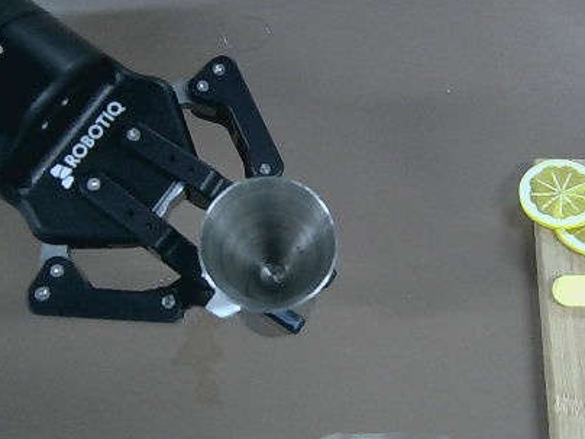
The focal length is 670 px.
In camera coordinates, the spot at 506,249 has a depth of 49 centimetres.
Relative to the camera, the spot at 365,162 sits at a depth of 54 centimetres.
Depth comparison of the spot at 146,55 and the spot at 368,344: the farther is the spot at 146,55.
